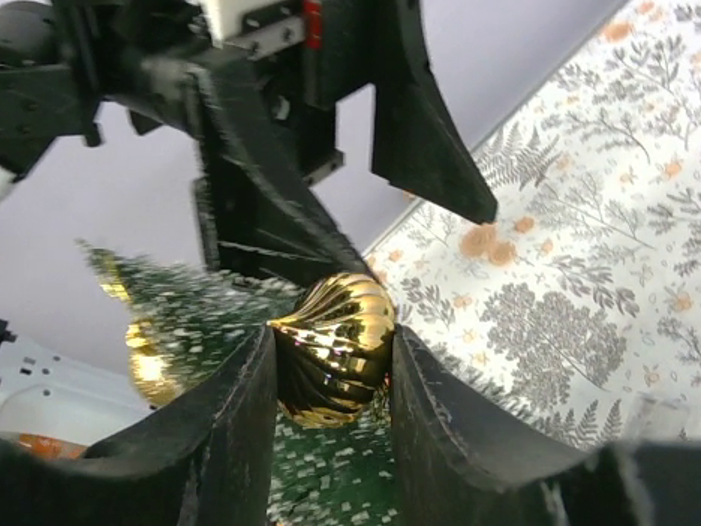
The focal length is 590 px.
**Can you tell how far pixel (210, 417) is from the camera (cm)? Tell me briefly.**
In camera coordinates, pixel (210, 417) has a depth of 8.7 cm.

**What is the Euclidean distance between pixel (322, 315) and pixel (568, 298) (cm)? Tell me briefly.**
Measured in 3D, the distance from pixel (322, 315) to pixel (568, 298) is 45.3 cm.

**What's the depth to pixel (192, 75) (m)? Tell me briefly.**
Pixel (192, 75) sits 0.198 m from the camera.

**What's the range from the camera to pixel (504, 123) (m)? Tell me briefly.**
Measured from the camera, pixel (504, 123) is 0.741 m away.

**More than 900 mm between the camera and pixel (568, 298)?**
no

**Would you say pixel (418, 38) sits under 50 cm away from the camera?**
yes

